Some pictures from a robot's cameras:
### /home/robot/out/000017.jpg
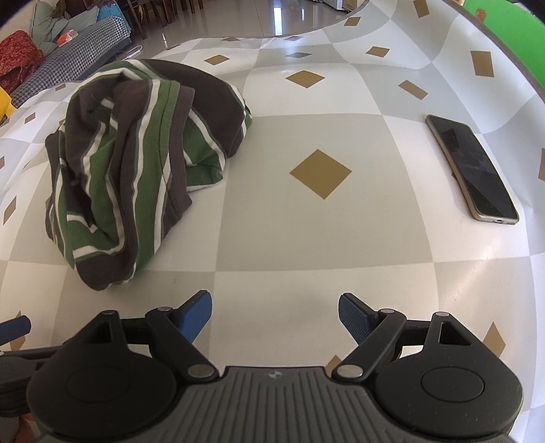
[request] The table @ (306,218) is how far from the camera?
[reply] 208 mm
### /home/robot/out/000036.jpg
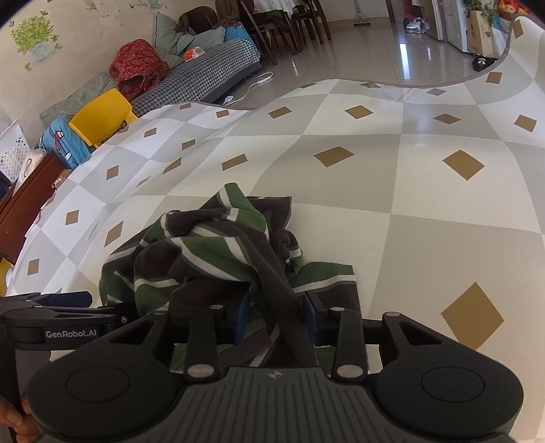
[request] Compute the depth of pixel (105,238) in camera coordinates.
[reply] 407 mm
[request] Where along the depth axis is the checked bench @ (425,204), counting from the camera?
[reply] 224 mm
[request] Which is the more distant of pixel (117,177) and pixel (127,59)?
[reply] pixel (127,59)
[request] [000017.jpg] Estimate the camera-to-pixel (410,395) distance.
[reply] 44 mm
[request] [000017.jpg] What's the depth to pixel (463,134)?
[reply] 244 mm
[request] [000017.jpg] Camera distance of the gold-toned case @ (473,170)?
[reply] 211 mm
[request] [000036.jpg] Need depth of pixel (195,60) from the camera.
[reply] 1337 mm
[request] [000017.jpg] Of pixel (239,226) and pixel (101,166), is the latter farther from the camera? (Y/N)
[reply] N
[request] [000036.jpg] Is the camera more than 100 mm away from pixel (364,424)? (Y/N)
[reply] N
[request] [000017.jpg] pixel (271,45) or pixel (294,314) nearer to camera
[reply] pixel (294,314)
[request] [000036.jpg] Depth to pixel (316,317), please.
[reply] 96 mm
